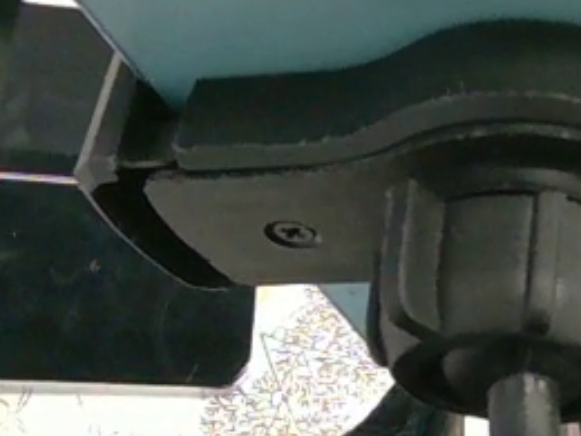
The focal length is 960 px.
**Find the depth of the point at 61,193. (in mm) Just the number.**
352

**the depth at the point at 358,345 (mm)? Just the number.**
333

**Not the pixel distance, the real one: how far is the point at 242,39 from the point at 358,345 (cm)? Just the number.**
24.6

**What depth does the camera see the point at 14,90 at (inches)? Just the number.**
14.6

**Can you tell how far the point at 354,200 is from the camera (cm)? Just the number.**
9.8

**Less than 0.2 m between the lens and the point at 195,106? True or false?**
true

